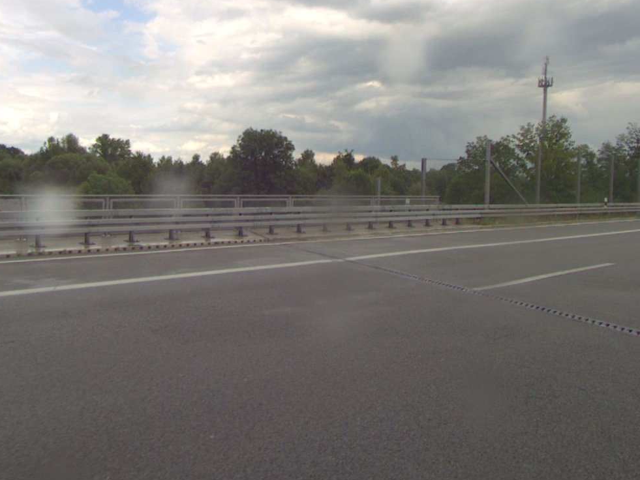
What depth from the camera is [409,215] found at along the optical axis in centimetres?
2590

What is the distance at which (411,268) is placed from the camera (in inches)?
495

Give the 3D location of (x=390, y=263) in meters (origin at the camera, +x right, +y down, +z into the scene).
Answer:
(1.30, 0.43, 12.97)

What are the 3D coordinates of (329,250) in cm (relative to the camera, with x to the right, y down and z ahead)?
(17, 24, 1528)

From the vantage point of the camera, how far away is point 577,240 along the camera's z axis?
68.7 ft

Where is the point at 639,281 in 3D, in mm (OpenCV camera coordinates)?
(5197, 624, 11964)

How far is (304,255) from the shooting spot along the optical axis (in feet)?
47.1

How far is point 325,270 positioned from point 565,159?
73123 millimetres

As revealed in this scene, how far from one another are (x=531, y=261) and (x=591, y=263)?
3.64 feet

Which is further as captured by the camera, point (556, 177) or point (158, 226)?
point (556, 177)

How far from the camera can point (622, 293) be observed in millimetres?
10329

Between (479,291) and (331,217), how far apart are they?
1263 cm

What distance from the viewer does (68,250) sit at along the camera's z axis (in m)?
14.0

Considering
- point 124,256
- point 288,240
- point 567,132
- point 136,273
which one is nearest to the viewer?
point 136,273

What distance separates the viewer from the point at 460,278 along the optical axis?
11.3 metres

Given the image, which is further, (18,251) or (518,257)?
(518,257)

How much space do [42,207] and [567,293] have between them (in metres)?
11.8

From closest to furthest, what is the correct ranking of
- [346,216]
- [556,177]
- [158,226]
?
[158,226], [346,216], [556,177]

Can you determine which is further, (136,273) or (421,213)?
(421,213)

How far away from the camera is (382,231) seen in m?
23.3

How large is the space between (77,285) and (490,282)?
21.3 ft

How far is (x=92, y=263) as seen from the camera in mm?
11793

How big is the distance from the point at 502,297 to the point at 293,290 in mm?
2834
